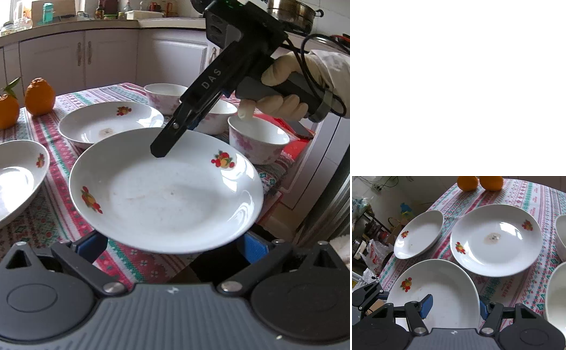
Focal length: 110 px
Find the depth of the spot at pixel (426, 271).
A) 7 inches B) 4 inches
A)
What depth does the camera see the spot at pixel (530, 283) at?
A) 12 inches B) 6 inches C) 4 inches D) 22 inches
B)
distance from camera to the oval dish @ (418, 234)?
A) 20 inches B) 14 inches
B)
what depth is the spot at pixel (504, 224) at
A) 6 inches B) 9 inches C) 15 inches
B)
